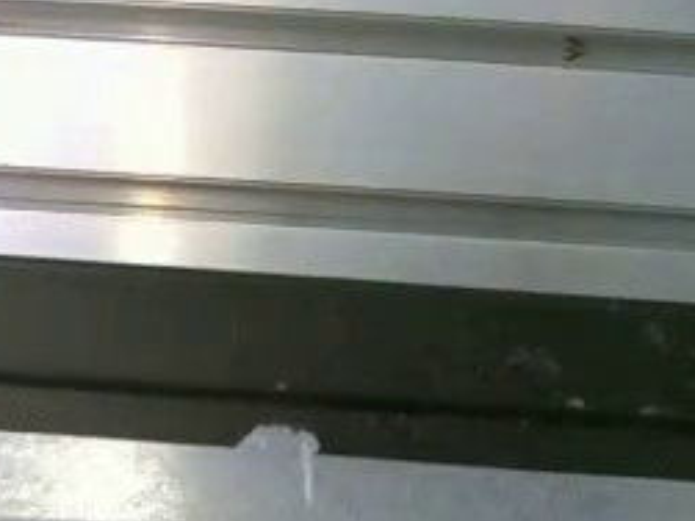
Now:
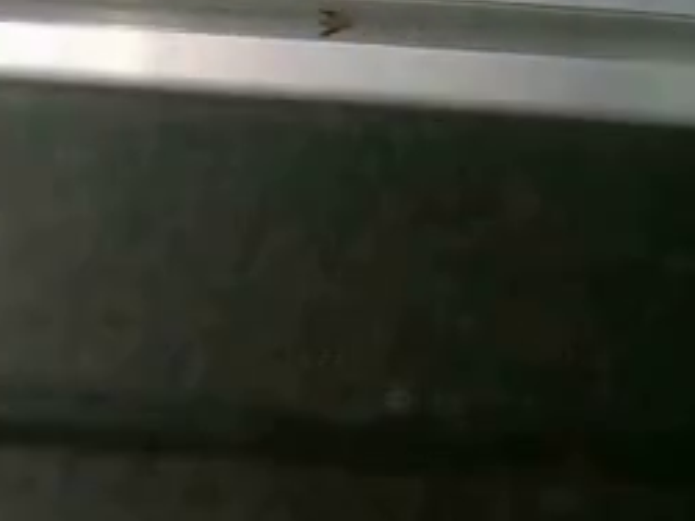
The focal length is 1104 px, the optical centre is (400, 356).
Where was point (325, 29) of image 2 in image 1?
[568, 55]
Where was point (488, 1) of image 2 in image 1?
out of view
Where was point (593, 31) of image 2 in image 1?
out of view
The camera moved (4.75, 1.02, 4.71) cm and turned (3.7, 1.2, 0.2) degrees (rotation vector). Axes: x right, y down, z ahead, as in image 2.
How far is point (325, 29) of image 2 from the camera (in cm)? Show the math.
In image 1: (568, 55)
Lens distortion: small
Corrected for the turn = (568, 55) rotated by (-3.7, -1.2, -0.2) degrees = (541, 131)
Parallax in x = 541 - 325 = 216 px
Pixels from centre = 541 - 400 = 141 px
Depth = (focal length * move right - pixels from centre * move ahead) / parallax = (1104 * 4.75 - 141 * 4.71) / 216 = (5244 - 664.11) / 216 = 4579.89 / 216 = 21.2 cm
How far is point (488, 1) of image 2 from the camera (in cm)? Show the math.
In image 1: out of view, so can't triangulate
Estimated depth: about 20.8 cm
